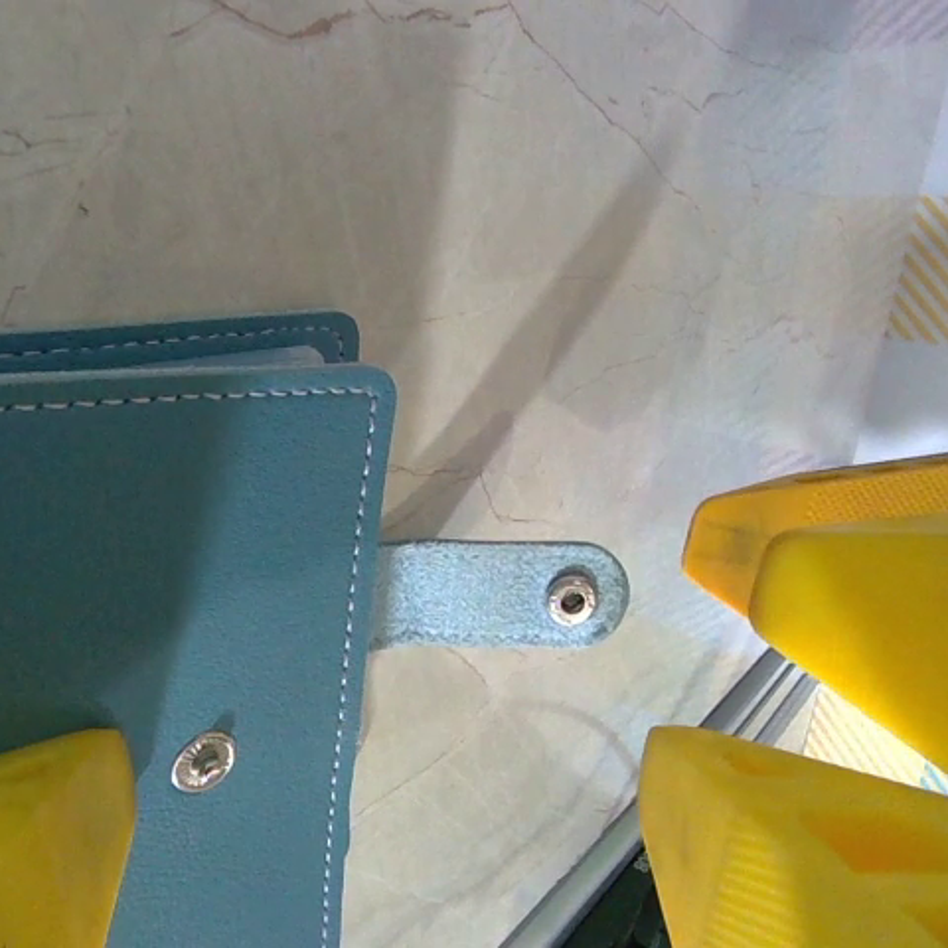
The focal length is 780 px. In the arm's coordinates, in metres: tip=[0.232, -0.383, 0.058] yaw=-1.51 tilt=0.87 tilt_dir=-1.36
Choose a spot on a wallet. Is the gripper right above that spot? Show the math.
Wallet: pixel (28, 538)
Going straight down, the gripper lands at: (266, 703)
Gap right in the picture ~ -0.027 m
Gap up in the picture ~ 0.034 m
Picture right, in the arm's axes = (cos(yaw), sin(yaw)) = (cos(-1.51), sin(-1.51)) = (0.061, -0.998)
Picture up, in the arm's axes = (-sin(yaw), cos(yaw)) = (0.998, 0.061)
Move = gap right * picture right + gap up * picture up = -0.027 * (0.061, -0.998) + 0.034 * (0.998, 0.061) = (0.032, 0.029) m
Goal = tip + move = (0.232, -0.383) + (0.032, 0.029) = (0.264, -0.354) m
Distance to move = sqrt(0.032**2 + 0.029**2) = 0.043 m
Lined up (within 0.02 m)? 0.043 >= 0.02, so no
